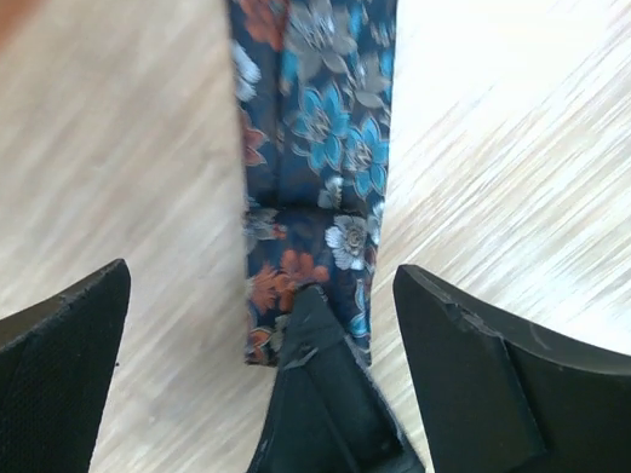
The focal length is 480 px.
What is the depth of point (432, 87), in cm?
23.4
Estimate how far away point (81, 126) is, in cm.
23.9
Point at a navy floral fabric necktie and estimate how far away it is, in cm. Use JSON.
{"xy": [314, 10], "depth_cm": 21.6}
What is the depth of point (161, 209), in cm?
25.5
